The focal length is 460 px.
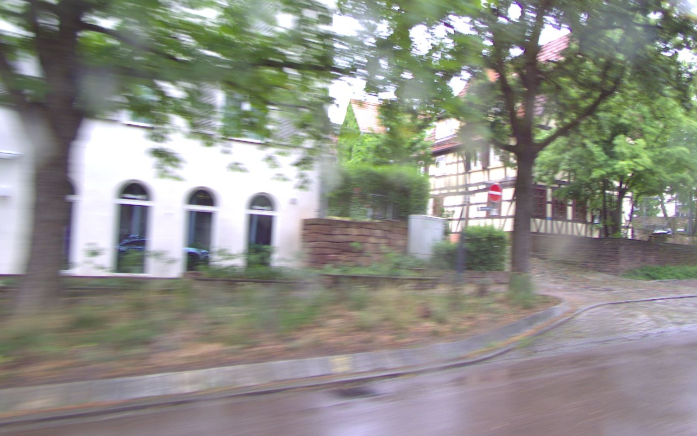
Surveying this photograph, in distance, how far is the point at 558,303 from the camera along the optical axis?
964cm

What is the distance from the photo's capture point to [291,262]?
13.7 m

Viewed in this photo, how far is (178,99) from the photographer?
4.89 meters

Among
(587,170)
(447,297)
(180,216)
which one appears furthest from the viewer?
(587,170)

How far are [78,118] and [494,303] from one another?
7039 millimetres

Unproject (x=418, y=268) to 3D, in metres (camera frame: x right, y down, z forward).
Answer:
(2.09, 1.46, 13.62)

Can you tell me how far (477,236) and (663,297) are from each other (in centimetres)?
515

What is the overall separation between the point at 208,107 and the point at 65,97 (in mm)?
2541

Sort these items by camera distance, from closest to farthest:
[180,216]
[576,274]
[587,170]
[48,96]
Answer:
1. [48,96]
2. [180,216]
3. [576,274]
4. [587,170]

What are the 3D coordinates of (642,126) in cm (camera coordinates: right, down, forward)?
(1042, -310, 1647)

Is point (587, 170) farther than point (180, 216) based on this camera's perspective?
Yes

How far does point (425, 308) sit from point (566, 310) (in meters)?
4.01

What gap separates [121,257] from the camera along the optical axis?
39.0 feet

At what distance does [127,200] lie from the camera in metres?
12.0

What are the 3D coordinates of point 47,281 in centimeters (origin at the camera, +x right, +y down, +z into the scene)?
(-380, 78, 566)

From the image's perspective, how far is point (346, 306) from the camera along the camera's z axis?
6.46 m

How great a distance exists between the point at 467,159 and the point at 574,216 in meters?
18.0

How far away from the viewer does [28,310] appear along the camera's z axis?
547 cm

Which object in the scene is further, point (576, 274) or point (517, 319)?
point (576, 274)

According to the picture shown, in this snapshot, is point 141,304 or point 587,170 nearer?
point 141,304

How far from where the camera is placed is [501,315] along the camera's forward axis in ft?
24.6

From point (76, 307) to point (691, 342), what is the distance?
28.3 feet

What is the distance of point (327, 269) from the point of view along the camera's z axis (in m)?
12.0
